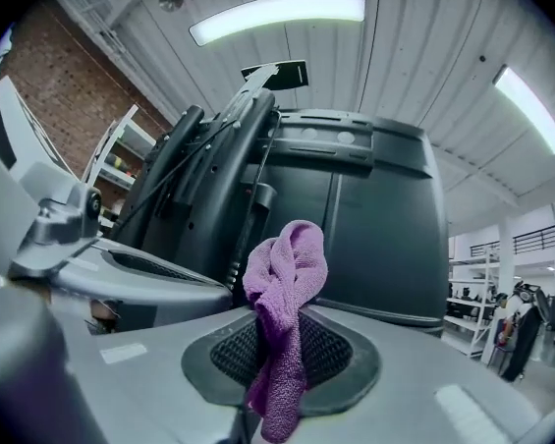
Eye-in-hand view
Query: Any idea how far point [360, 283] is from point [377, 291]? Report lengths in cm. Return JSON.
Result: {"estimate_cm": 3.4}
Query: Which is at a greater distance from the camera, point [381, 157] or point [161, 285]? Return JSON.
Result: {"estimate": "point [381, 157]"}
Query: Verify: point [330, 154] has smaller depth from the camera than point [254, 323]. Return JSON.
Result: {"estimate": false}
